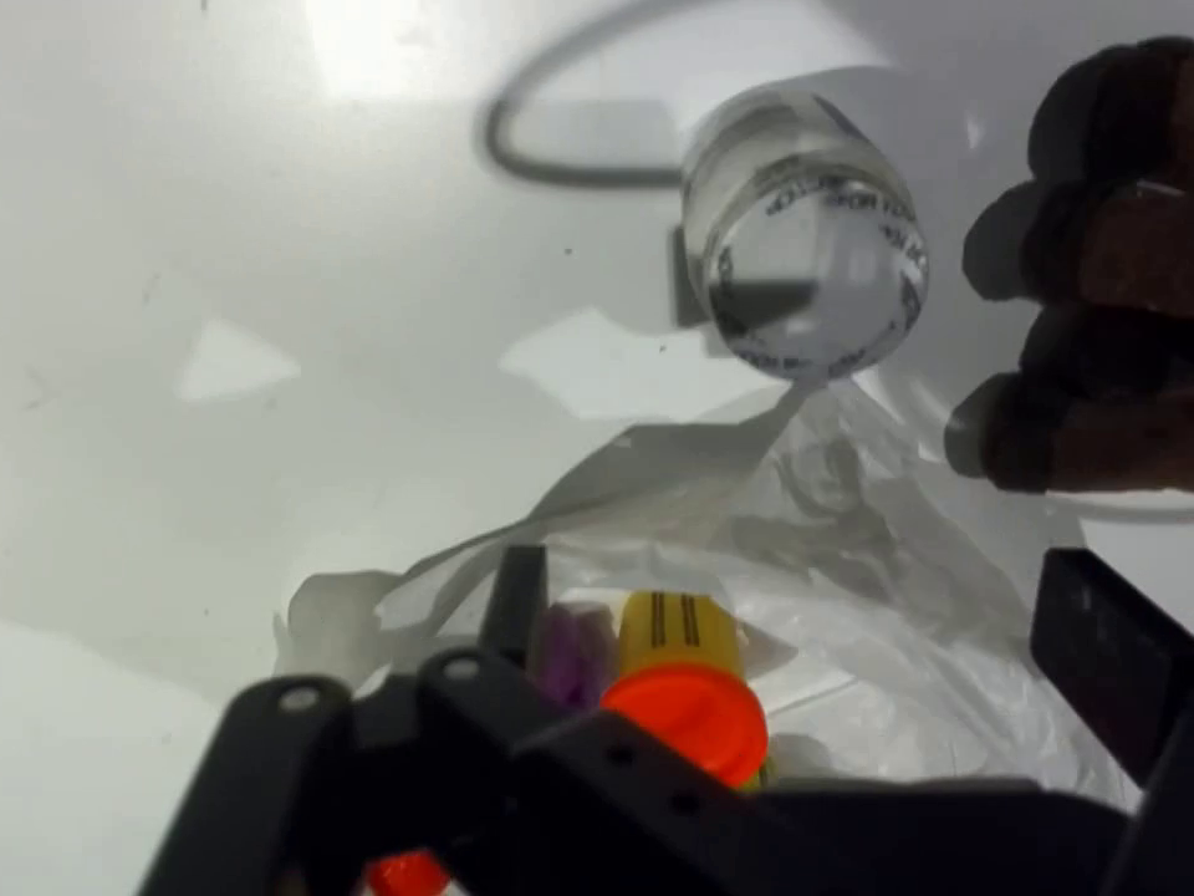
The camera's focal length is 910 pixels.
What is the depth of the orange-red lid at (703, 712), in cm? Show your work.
Actual size ≈ 4.5 cm
Endpoints: (640, 672), (766, 752)
Apparent size = √((766 - 640)² + (752 - 672)²) = 149 px
Depth = focal length × actual size / apparent size = 910 × 4.5 / 149 = 27.5 cm
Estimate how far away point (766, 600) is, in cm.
23.4
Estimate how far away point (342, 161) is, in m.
0.239
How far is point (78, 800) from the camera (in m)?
0.373
